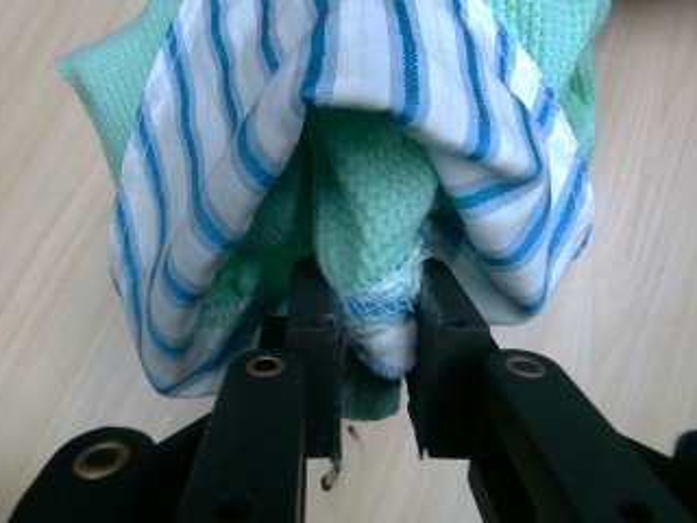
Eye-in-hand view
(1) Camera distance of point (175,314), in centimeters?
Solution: around 8.7 cm
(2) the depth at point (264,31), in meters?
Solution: around 0.079 m
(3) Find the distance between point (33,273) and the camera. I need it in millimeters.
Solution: around 249 mm
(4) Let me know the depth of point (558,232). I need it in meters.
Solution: around 0.091 m
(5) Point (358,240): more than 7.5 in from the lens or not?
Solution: no
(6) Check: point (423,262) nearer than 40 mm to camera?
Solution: no
